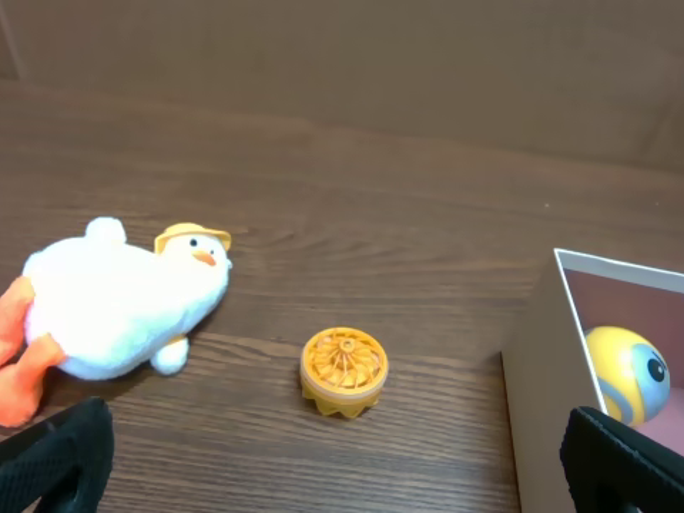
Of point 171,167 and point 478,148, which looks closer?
point 171,167

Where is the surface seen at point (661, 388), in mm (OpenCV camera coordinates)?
(176, 73, 252)

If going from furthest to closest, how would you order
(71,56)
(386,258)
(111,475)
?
(71,56), (386,258), (111,475)

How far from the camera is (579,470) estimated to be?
89 millimetres

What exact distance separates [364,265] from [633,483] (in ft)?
1.019

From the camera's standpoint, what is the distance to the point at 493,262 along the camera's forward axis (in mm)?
407

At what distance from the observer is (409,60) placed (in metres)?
0.541

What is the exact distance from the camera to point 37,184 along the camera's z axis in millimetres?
416

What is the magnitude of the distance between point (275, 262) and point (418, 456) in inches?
7.20

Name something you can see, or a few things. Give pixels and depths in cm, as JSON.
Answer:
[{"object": "small ridged orange disc", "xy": [345, 369], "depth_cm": 26.8}]

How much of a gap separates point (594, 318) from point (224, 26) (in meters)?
0.485

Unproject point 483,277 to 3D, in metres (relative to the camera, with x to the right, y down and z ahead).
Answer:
(0.119, 0.017, 0.389)

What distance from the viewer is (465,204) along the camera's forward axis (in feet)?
1.572

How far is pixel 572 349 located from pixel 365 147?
1.276ft

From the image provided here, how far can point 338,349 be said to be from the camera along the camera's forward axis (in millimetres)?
279

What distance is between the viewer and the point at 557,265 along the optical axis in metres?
0.254

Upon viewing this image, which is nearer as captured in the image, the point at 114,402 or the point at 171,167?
the point at 114,402

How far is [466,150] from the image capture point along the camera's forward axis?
584mm
